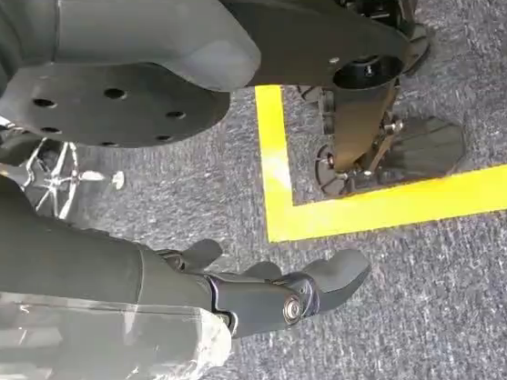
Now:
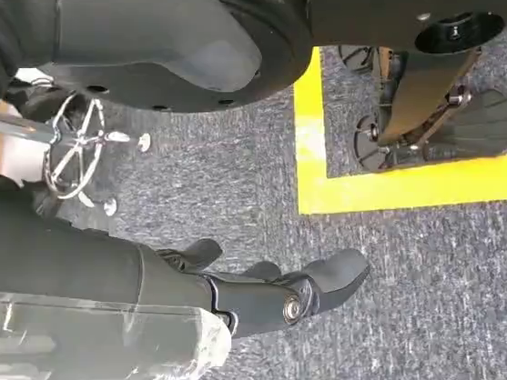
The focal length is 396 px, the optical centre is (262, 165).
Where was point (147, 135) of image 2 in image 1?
[120, 173]
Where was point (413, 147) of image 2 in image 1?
[367, 173]
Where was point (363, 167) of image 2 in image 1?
[325, 194]
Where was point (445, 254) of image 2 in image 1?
[405, 272]
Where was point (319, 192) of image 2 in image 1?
[286, 219]
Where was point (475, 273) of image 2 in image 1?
[433, 288]
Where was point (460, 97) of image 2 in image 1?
[393, 125]
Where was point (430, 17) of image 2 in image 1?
[340, 60]
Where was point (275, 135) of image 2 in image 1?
[243, 168]
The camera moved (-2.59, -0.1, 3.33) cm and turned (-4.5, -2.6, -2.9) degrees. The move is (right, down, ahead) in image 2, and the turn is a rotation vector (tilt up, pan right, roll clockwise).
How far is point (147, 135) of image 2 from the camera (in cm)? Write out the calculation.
Match in image 1: (120, 173)
Lens distortion: small
Corrected for the turn = (120, 173) rotated by (4.5, 2.6, 2.9) degrees = (140, 135)
Shift in x = 140 - 147 = -7 px, too small to triangulate
Depth: about 97.2 cm
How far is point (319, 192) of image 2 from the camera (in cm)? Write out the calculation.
Match in image 1: (286, 219)
Lens distortion: small
Corrected for the turn = (286, 219) rotated by (4.5, 2.6, 2.9) degrees = (302, 189)
Shift in x = 302 - 319 = -17 px
Pixels from centre = 302 - 262 = 40 px
Depth = (focal length * move right - pixels from centre * move ahead) / shift = (396 * (-2.59) - 40 * 3.33) / (-17) = (-1025.64 - 133.2) / (-17) = -1158.84 / (-17) = 68.2 cm
